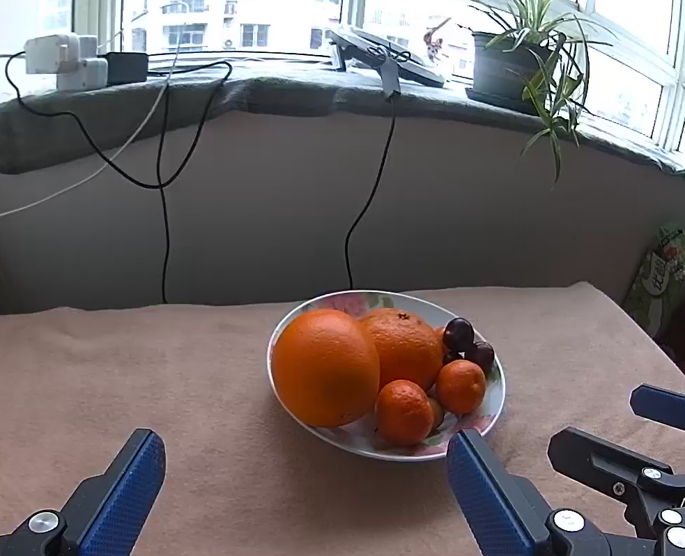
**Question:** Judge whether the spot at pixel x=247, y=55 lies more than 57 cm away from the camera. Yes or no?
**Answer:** Yes

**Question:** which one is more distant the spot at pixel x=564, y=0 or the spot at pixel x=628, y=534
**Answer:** The spot at pixel x=564, y=0

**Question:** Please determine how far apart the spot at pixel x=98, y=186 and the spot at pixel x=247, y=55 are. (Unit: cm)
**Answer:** 85.3 cm

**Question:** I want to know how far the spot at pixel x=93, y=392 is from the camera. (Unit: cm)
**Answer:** 27.4 cm

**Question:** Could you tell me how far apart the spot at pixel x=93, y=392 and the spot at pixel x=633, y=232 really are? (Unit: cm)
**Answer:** 92.8 cm

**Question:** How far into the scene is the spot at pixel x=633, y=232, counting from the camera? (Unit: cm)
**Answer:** 73.2 cm

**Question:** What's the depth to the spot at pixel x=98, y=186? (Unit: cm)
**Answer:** 42.9 cm

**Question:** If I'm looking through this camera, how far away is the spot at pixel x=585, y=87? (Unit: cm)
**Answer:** 54.1 cm

